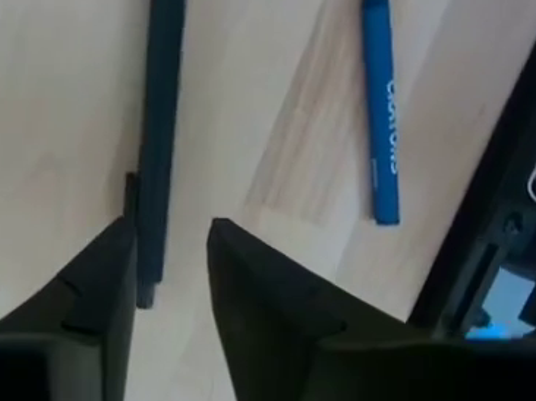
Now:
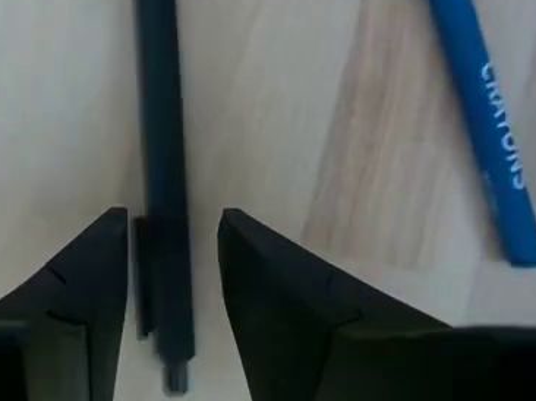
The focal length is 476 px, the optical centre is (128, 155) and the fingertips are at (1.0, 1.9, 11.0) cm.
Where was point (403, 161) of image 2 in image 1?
[324, 144]
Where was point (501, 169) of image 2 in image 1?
[385, 157]
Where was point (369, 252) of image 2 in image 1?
[290, 209]
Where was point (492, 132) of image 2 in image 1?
[384, 131]
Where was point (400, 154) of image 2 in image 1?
[323, 138]
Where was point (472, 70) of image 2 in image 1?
[380, 84]
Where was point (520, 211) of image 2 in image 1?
[390, 188]
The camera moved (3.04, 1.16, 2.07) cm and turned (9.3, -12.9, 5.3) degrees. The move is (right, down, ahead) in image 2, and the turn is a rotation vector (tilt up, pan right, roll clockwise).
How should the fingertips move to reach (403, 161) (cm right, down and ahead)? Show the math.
Match in image 1: (324, 144)
Lens distortion: small
Corrected for the turn = (324, 144) rotated by (-9.3, 12.9, -5.3) degrees = (468, 199)
Disparity in x = 468 − 403 = 65 px
Pixels from centre = 468 − 128 = 340 px
Depth = (focal length × move right − pixels from centre × move ahead) / disparity = (476 × 3.04 − 340 × 2.07) / 65 = (1447.04 − 703.8) / 65 = 743.24 / 65 = 11.4 cm
Right of the camera = (x − centre x) × depth / focal length = (403 − 128) × 11.4 / 476 = 6.6 cm
Down from the camera = (y − centre y) × depth / focal length = (161 − 155) × 11.4 / 476 = 0.1 cm
Offset = (right, down, depth) − fingertips = (6.6, 0.1, 11.4) − (1.0, 1.9, 11.0) = (5.6, -1.8, 0.4) cm
If I closed now, would that point be between the fingertips? no
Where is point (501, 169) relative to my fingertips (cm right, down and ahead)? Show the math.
Match in image 1: (385, 157)
Lens distortion: small
Corrected for the turn = (385, 157) rotated by (-9.3, 12.9, -5.3) degrees = (552, 208)
Disparity in x = 552 − 501 = 51 px
Pixels from centre = 552 − 128 = 424 px
Depth = (focal length × move right − pixels from centre × move ahead) / disparity = (476 × 3.04 − 424 × 2.07) / 51 = (1447.04 − 877.68) / 51 = 569.36 / 51 = 11.2 cm
Right of the camera = (x − centre x) × depth / focal length = (501 − 128) × 11.2 / 476 = 8.8 cm
Down from the camera = (y − centre y) × depth / focal length = (169 − 155) × 11.2 / 476 = 0.3 cm
Offset = (right, down, depth) − fingertips = (8.8, 0.3, 11.2) − (1.0, 1.9, 11.0) = (7.8, -1.6, 0.2) cm
If I closed now, would that point be between the fingertips? no
